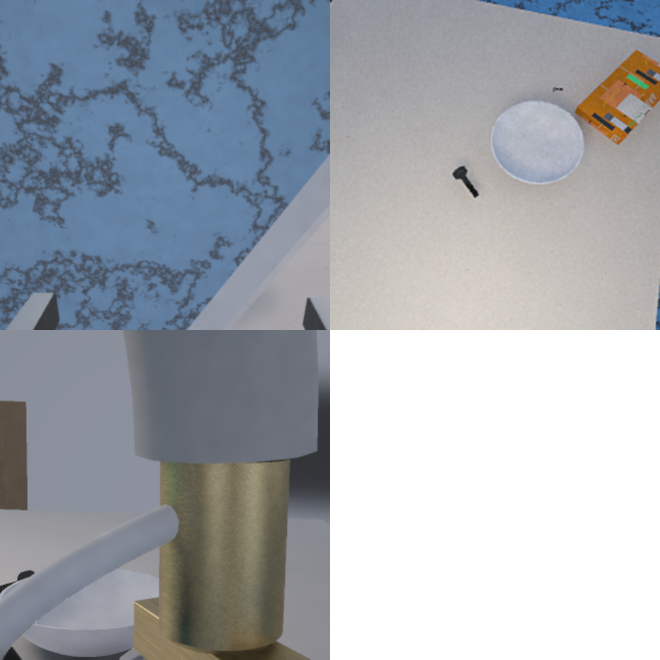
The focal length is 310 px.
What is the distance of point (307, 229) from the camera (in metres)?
0.129

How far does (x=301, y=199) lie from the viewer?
14.5 centimetres

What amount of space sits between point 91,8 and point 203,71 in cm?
38.5

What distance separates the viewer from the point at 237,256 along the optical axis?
1.177 m

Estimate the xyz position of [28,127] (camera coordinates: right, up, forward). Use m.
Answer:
(-0.463, 0.126, 1.087)

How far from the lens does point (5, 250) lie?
125.2 centimetres

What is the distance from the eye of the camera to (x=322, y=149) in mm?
1020

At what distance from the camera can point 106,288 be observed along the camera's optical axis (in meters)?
1.272

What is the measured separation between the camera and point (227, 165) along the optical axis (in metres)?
1.067

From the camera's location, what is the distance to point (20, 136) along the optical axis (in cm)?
110.0

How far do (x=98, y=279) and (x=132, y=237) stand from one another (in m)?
0.246

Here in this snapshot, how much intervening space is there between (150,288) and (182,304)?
5.82 inches

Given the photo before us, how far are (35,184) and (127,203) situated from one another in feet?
1.111

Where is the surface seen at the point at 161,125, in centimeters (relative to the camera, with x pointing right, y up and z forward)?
(-1.1, 13.3, 104.3)

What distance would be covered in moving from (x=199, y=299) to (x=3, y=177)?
88.6 cm

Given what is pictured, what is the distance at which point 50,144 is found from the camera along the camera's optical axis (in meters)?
1.099

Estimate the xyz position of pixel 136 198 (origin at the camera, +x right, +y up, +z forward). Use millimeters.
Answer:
(-104, -122, 1136)
